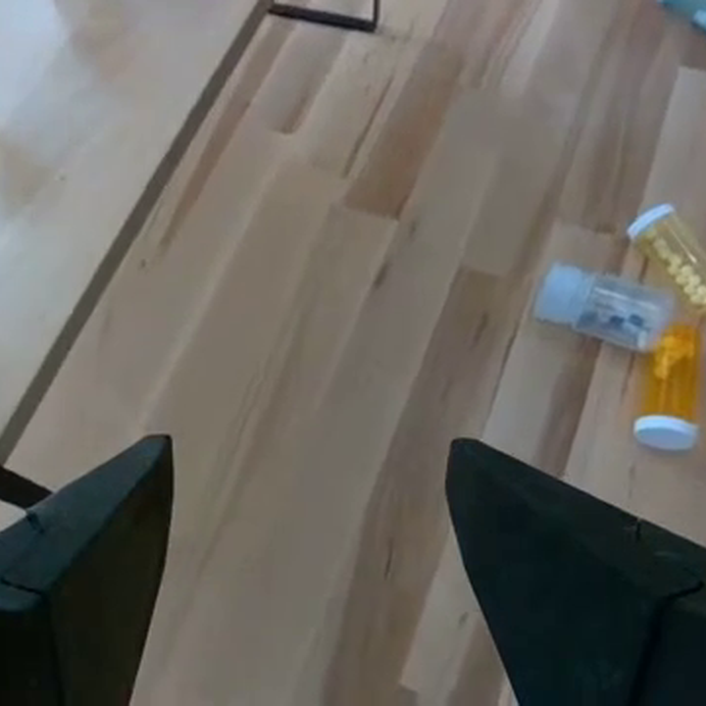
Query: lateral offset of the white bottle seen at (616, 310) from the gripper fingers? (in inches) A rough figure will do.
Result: Right by 7 inches
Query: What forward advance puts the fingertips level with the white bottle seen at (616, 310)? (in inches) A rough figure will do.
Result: 9 inches
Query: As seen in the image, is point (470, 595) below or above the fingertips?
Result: Below
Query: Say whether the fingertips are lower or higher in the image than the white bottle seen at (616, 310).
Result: Lower
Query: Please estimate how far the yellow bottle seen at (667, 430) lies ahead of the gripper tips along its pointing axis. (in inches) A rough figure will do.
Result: 7 inches
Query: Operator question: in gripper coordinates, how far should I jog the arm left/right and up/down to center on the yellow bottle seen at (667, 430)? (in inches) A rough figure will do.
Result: Right by 7 inches, then down by 3 inches
